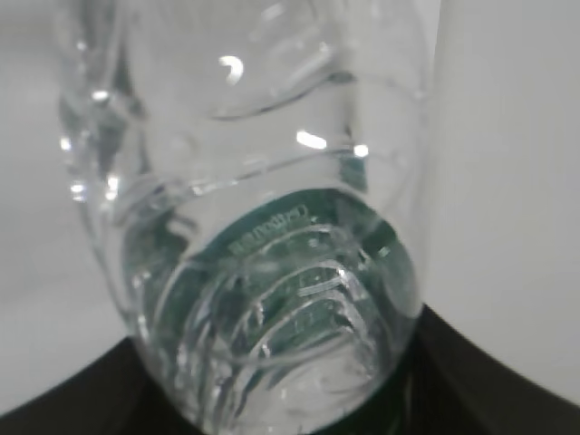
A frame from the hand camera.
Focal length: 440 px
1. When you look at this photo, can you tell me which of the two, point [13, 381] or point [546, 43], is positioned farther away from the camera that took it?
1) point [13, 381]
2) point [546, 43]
2
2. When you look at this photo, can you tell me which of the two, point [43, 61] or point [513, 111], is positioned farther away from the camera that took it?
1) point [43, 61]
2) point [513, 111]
2
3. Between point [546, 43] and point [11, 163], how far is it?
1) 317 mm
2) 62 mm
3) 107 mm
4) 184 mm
1
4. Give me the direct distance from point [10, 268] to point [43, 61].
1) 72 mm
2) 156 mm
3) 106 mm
3
